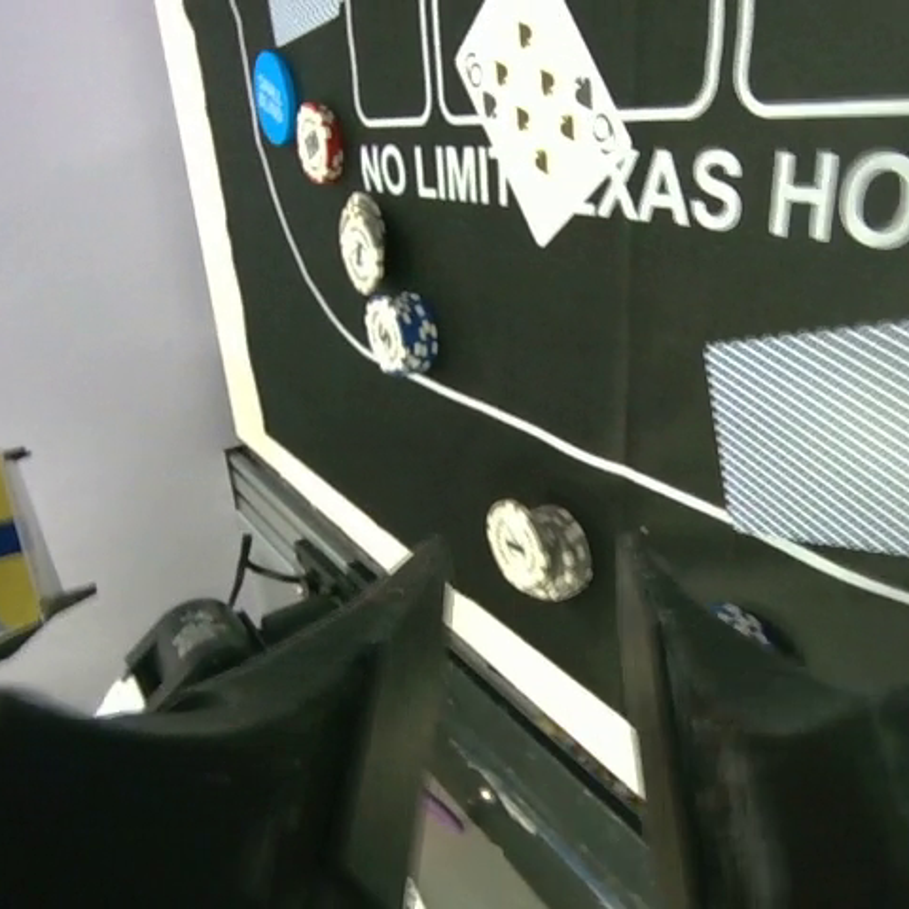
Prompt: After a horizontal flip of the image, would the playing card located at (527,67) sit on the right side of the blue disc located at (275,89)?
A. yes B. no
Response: B. no

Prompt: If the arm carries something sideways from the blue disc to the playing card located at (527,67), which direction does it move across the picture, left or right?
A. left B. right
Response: B. right

